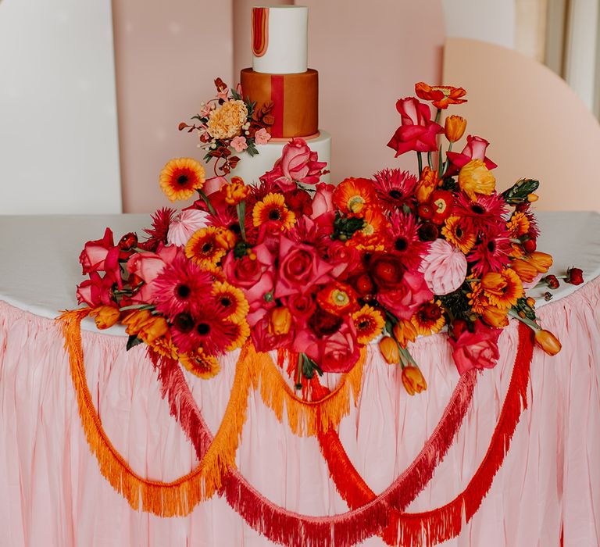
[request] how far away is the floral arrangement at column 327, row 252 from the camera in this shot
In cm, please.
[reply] 200.7 centimeters.
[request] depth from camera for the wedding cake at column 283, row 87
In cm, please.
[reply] 247.1 centimeters.
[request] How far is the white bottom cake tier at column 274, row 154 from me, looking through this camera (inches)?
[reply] 97.2 inches.
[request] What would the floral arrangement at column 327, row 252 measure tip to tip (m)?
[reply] 0.848 meters.
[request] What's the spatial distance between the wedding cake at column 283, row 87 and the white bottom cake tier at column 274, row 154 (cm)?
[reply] 14.2 centimeters.
